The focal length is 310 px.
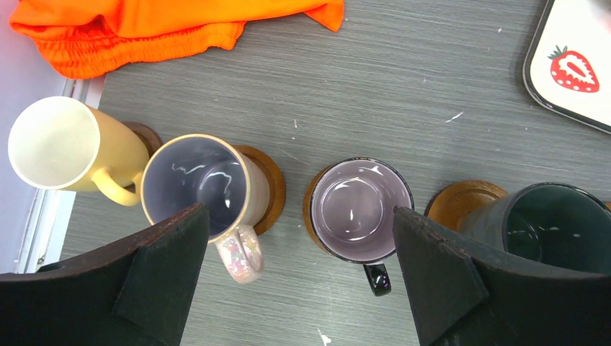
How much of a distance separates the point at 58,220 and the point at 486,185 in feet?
1.632

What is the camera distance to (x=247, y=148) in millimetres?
358

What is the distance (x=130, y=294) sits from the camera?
84mm

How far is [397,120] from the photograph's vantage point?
0.364 meters

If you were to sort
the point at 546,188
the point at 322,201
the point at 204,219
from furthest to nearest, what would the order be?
1. the point at 322,201
2. the point at 546,188
3. the point at 204,219

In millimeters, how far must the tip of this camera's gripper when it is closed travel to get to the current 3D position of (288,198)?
210

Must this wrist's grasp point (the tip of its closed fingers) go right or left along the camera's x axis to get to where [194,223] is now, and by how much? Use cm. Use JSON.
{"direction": "left", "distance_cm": 4.4}

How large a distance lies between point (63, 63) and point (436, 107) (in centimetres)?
43.6

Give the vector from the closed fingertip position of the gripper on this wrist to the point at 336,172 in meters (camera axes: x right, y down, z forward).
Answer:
(0.030, -0.020, 0.126)

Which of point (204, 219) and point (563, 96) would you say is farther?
point (563, 96)

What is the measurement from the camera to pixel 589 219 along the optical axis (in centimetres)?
23.8

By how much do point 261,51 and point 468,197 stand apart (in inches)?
11.62

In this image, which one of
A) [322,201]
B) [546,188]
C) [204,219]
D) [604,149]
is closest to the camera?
[204,219]

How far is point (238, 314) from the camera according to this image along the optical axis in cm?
34.7

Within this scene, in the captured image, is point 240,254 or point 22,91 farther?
point 22,91

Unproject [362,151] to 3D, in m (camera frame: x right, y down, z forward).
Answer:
(0.066, -0.027, 0.362)

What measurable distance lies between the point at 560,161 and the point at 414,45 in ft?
0.703

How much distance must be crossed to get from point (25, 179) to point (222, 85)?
21.0cm

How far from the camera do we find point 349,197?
0.347m

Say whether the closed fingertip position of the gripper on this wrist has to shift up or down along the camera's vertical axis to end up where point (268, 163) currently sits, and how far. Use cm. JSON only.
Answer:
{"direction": "up", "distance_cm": 3.0}

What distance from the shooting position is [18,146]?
0.265 meters

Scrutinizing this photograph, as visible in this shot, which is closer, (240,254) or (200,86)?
(240,254)

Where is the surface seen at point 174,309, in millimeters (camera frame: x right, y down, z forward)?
(-47, 48, 111)

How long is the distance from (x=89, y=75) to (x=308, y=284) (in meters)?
0.358

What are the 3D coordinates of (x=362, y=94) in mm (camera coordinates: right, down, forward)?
(68, -96, 369)

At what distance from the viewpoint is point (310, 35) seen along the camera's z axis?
14.90 inches

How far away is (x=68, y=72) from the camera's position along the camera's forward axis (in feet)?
1.181
